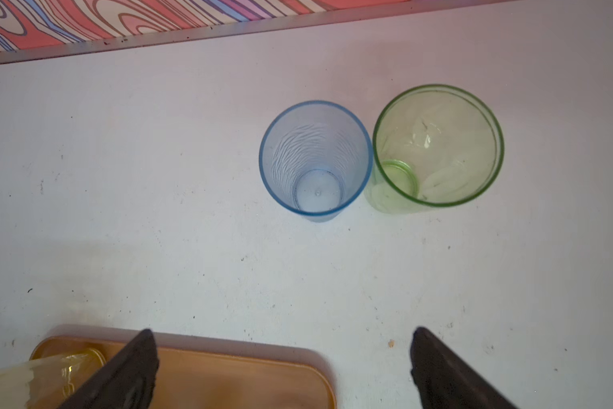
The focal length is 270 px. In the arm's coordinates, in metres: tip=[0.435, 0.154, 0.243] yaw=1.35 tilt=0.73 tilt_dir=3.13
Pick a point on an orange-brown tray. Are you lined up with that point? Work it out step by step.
Orange-brown tray: at (215, 392)
Where the gripper would land if lowered vertically: (311, 285)
Gap right in the image ≈ -0.111 m
Gap up in the image ≈ -0.109 m
Image right, in the arm's axes = (cos(yaw), sin(yaw)) = (cos(1.35), sin(1.35)) = (0.219, 0.976)
Image up, in the arm's axes = (-sin(yaw), cos(yaw)) = (-0.976, 0.219)
Move = gap right × image right + gap up × image up = -0.111 × (0.219, 0.976) + (-0.109) × (-0.976, 0.219) = (0.082, -0.132) m
Goal = tip + move = (0.435, 0.154) + (0.082, -0.132) = (0.517, 0.022) m
Length of the move = √(0.082² + (-0.132)²) = 0.155 m
Lined up (within 0.02 m)? 0.155 ≥ 0.02, so no
